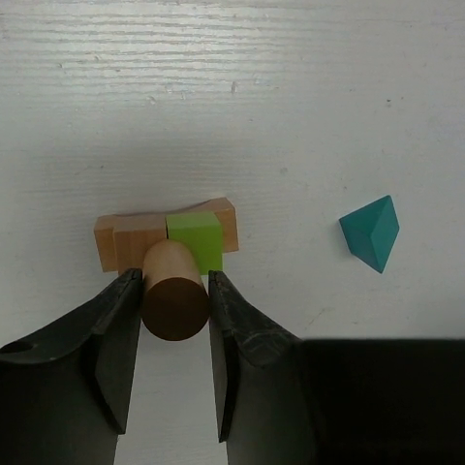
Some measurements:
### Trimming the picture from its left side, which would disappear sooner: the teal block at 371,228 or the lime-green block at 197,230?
the lime-green block

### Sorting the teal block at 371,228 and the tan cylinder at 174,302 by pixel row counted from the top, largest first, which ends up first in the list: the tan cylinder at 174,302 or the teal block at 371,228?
the tan cylinder

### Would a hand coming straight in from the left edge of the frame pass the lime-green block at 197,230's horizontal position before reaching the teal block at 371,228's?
yes

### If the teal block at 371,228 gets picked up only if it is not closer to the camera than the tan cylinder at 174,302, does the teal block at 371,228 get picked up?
yes

